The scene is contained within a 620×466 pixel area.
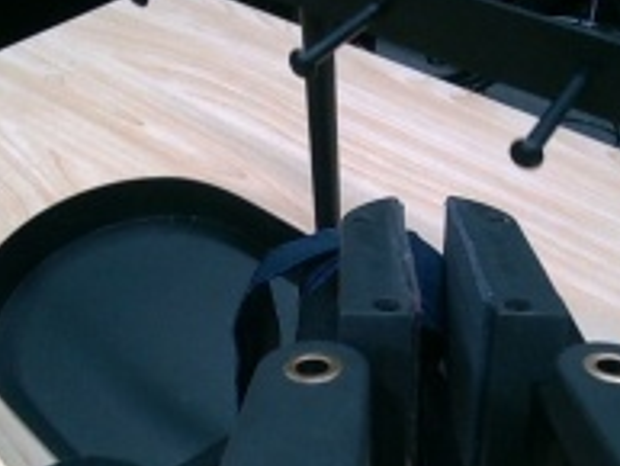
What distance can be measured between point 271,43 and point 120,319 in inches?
11.79

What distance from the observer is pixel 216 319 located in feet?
1.18

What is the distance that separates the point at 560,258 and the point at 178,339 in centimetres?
21.0

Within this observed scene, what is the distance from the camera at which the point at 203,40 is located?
0.59 metres

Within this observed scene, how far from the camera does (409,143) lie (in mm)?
467

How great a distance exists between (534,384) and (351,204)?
35.2 centimetres

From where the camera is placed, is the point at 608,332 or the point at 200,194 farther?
the point at 200,194

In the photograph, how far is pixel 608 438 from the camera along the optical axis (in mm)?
59

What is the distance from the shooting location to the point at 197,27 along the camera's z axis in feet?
1.98

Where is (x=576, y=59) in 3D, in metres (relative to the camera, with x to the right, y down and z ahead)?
(0.073, -0.047, 0.185)

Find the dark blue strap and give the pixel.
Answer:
(274, 274)

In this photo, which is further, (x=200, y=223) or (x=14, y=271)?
(x=200, y=223)

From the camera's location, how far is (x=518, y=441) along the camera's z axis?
78 mm

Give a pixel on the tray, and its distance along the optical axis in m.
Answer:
[104,316], 0.369 m

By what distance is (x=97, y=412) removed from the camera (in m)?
0.33

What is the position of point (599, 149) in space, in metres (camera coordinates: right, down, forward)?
(0.193, -0.056, 0.451)

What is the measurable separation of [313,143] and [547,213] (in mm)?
189

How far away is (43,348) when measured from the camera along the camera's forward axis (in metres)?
0.36
